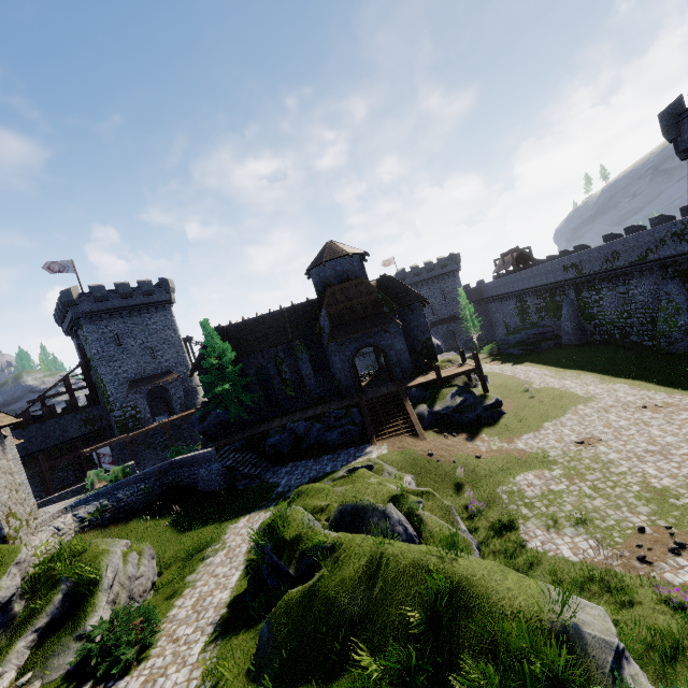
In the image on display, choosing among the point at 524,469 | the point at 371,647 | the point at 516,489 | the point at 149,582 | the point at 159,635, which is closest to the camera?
the point at 371,647

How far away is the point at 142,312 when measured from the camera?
140 ft

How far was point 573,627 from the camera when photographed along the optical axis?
6.16 meters

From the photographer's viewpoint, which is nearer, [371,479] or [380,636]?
[380,636]

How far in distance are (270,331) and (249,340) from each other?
2.00m

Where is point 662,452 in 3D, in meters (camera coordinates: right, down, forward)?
(14.35, 4.86, 15.48)

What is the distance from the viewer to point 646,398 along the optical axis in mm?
21094

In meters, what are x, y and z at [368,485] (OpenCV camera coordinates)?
(1.05, 6.13, 14.92)

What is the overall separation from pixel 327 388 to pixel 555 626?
83.0ft

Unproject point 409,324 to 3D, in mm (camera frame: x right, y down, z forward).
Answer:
(5846, -1788, 30922)

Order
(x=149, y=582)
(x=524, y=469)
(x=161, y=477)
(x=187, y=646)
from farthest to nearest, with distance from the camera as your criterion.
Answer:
1. (x=161, y=477)
2. (x=524, y=469)
3. (x=149, y=582)
4. (x=187, y=646)

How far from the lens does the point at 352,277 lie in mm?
31156

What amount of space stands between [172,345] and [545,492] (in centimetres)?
4298

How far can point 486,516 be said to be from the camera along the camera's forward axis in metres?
14.8

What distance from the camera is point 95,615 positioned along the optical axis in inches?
398

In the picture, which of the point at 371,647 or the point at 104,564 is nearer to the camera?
the point at 371,647

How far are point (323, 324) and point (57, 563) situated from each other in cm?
2029

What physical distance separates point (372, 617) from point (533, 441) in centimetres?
1648

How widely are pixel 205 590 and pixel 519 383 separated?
29459 millimetres

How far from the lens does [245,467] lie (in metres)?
22.7

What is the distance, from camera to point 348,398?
1099 inches

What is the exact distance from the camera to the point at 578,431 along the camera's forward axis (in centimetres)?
1958

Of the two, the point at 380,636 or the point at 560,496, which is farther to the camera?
the point at 560,496
